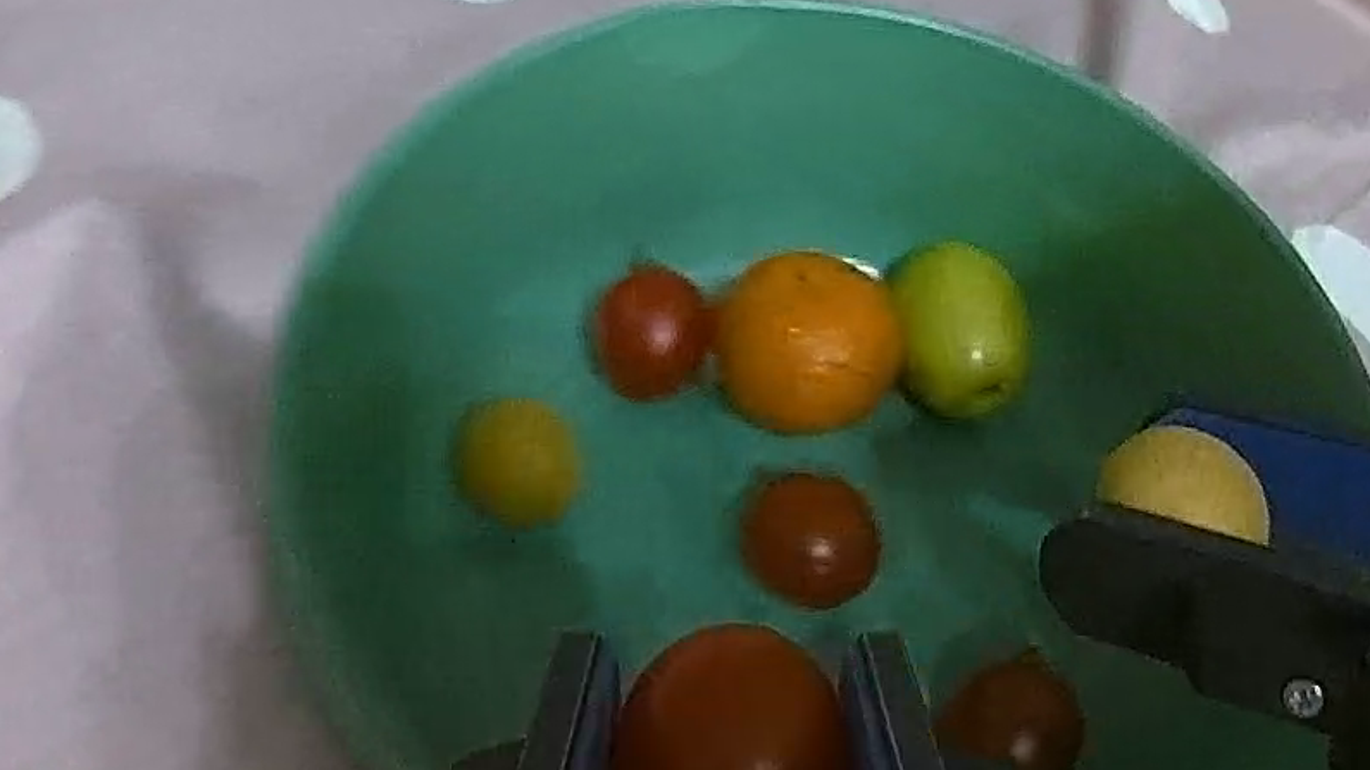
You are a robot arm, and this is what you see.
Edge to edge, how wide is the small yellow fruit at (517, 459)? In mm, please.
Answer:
28mm
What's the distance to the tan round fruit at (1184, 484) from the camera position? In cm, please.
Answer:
12.9cm
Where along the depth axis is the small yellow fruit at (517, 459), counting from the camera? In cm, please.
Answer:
22.1cm
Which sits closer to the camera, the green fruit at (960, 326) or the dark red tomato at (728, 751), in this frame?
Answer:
the dark red tomato
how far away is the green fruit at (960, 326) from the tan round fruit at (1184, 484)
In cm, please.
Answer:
11.8cm
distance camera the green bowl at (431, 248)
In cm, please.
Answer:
20.6cm
